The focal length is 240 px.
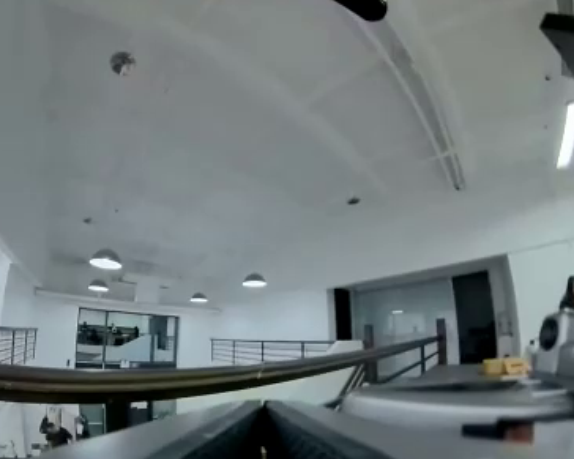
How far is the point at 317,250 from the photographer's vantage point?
5349 mm

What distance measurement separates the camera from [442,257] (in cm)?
380.5

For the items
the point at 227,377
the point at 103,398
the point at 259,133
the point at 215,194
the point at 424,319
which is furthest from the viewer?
the point at 424,319

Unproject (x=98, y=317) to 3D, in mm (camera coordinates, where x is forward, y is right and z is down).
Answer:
(4976, -5150, 2219)

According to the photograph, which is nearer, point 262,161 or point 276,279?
point 262,161

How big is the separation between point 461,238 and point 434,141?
1820mm

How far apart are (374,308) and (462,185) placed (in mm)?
3463

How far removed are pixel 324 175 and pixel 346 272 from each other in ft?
6.889

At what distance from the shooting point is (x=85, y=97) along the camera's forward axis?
6.335ft

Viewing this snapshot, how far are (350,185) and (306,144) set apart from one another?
1218 mm

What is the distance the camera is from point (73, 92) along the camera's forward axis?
5.984ft

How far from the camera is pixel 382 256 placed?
4.463 meters

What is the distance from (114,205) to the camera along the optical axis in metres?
3.599

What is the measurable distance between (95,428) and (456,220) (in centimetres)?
974.0

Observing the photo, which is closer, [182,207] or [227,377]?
[227,377]

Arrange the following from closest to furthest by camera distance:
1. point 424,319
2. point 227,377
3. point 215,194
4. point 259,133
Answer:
1. point 227,377
2. point 259,133
3. point 215,194
4. point 424,319

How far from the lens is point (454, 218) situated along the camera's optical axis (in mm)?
3822

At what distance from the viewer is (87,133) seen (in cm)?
231.1

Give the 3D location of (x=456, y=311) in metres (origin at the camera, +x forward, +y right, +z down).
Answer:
(4.575, 3.816, 1.626)

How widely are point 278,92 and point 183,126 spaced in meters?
1.147

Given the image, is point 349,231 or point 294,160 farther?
point 349,231

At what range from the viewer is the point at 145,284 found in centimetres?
527.0

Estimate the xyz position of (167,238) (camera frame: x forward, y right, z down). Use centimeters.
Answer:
(488.8, -262.0, 13.7)
